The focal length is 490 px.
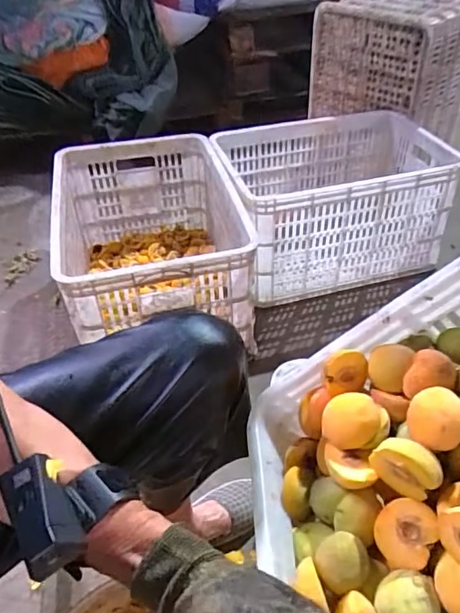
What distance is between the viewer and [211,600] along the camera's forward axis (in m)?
0.280

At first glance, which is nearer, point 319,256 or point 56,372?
point 56,372

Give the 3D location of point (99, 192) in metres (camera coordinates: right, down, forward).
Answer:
(-0.315, -0.275, 1.203)

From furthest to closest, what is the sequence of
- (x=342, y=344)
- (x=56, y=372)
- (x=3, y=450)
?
(x=342, y=344), (x=56, y=372), (x=3, y=450)

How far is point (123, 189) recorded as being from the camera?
1.213 metres

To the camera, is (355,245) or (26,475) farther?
(355,245)

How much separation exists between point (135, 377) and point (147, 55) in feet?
4.956

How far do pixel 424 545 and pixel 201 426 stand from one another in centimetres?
21.8

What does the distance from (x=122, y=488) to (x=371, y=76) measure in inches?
47.80

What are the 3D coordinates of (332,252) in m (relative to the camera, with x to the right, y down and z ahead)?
(0.230, -0.120, 1.092)

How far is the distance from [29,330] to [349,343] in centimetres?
85.4

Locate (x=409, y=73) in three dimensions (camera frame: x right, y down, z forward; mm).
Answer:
(430, -558, 1157)

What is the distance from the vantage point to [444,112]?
133.4cm

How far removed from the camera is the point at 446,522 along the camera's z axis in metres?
0.380

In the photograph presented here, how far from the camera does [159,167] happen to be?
119.2 centimetres

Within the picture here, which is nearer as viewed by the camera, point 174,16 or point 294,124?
point 294,124

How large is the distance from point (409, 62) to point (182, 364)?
1.046 m

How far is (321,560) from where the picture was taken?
1.388ft

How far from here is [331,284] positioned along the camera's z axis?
1182 millimetres

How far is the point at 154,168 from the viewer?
119.1cm

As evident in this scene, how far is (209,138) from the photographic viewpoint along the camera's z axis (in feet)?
3.745

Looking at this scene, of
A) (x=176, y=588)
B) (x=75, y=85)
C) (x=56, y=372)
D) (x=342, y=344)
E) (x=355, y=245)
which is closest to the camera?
(x=176, y=588)

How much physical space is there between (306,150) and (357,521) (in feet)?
3.361
